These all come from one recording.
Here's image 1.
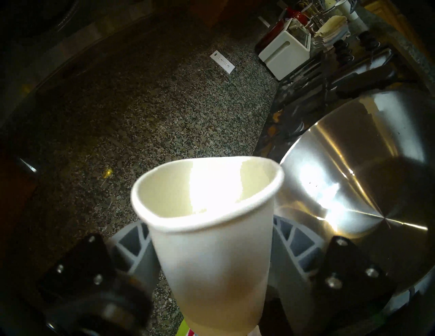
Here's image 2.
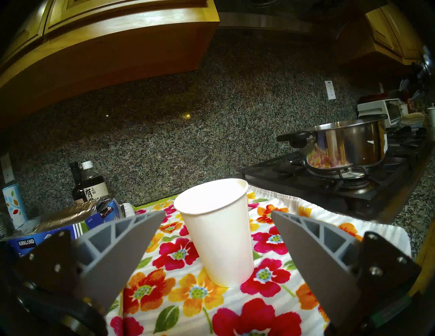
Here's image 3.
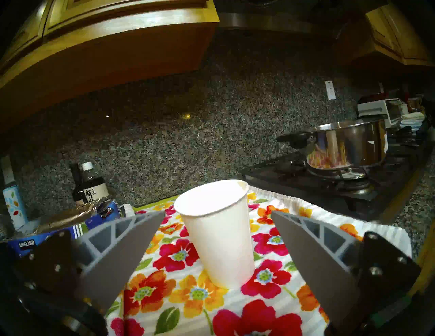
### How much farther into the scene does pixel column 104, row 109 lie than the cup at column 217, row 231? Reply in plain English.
The distance from the camera to pixel column 104, row 109 minus the distance to the cup at column 217, row 231 comes out to 392 millimetres.

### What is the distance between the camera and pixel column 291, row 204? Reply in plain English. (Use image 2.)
The depth at pixel column 291, row 204 is 311 millimetres.

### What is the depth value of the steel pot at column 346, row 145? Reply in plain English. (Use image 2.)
In camera coordinates, the steel pot at column 346, row 145 has a depth of 276 millimetres.

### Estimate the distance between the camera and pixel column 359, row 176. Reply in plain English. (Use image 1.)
Pixel column 359, row 176 is at a depth of 195 millimetres.

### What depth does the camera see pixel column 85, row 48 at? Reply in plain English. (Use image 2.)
The photo places pixel column 85, row 48 at a depth of 306 millimetres.

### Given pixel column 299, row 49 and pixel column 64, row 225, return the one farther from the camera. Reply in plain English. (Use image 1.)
When pixel column 299, row 49 and pixel column 64, row 225 are compared by camera distance, the farther is pixel column 299, row 49.

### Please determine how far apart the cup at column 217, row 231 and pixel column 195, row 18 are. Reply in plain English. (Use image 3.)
Between the cup at column 217, row 231 and pixel column 195, row 18, the distance is 478 millimetres.

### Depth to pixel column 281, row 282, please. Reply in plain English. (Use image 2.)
Along the camera's viewing axis, pixel column 281, row 282 is 160 millimetres out.

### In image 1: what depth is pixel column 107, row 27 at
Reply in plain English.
Pixel column 107, row 27 has a depth from the camera of 380 millimetres.

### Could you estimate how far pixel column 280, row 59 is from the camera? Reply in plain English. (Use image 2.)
In camera coordinates, pixel column 280, row 59 has a depth of 741 millimetres.

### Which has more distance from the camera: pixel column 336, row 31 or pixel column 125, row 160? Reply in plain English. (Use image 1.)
Comparing pixel column 336, row 31 and pixel column 125, row 160, the more distant object is pixel column 336, row 31.

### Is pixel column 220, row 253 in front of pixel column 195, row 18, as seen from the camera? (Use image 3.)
yep

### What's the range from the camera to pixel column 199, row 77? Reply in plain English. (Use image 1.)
The camera sees pixel column 199, row 77 at a depth of 596 millimetres.

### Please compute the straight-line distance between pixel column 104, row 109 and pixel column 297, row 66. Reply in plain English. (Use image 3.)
A straight line from pixel column 104, row 109 to pixel column 297, row 66 would be 911 millimetres long.

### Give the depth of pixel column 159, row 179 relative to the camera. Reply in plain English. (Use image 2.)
Pixel column 159, row 179 has a depth from the camera of 623 millimetres.

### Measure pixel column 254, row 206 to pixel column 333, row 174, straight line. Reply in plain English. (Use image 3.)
The estimated distance from pixel column 333, row 174 to pixel column 254, row 206 is 176 millimetres.

